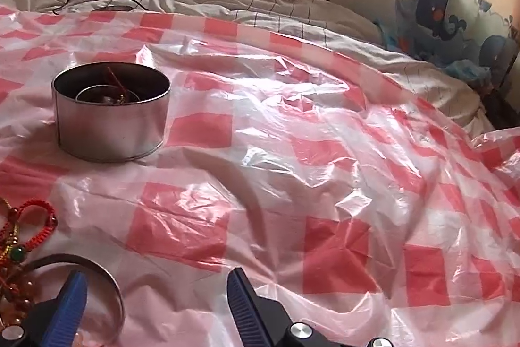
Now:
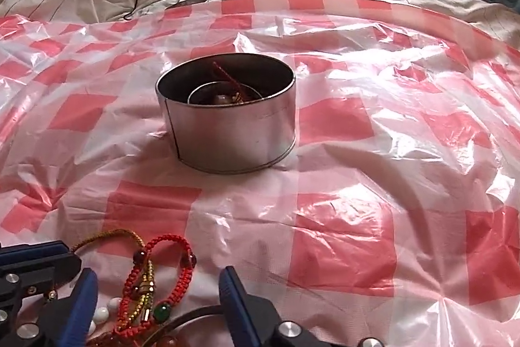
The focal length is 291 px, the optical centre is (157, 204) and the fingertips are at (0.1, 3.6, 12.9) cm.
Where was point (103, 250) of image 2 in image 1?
out of view
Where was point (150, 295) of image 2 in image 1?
[15, 244]
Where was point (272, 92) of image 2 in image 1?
[144, 99]
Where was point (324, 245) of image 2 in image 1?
[161, 222]
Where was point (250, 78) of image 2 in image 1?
[136, 86]
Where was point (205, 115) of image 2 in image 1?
[84, 110]
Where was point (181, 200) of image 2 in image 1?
[51, 175]
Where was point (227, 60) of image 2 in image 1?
[121, 68]
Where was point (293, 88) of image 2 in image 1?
[166, 98]
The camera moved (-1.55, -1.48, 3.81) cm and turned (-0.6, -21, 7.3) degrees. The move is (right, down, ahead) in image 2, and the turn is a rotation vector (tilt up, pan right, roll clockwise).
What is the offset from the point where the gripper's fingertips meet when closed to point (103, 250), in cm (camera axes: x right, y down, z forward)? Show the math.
Match in image 1: out of view, so can't triangulate
Estimated depth ≈ 17.0 cm
Right of the camera = (x - centre x) × depth / focal length = (103 - 157) × 17.0 / 291 = -3.2 cm
Down from the camera = (y - centre y) × depth / focal length = (250 - 204) × 17.0 / 291 = 2.7 cm
From the fingertips = (right, down, depth) - fingertips = (-3.2, 2.7, 17.0) - (0.1, 3.6, 12.9) = (-3.3, -0.9, 4.1) cm
If I closed now, would that point be between the fingertips? no
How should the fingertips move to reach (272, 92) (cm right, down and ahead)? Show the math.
Match in image 1: (144, 99)
Lens distortion: too large to triangulate
Estimated depth ≈ 19.7 cm
Right of the camera ≈ 8.7 cm
Down from the camera ≈ -8.5 cm
From the fingertips = (right, down, depth) - fingertips = (8.7, -8.5, 19.7) - (0.1, 3.6, 12.9) = (8.6, -12.1, 6.8) cm
If I closed now, would that point be between the fingertips? no
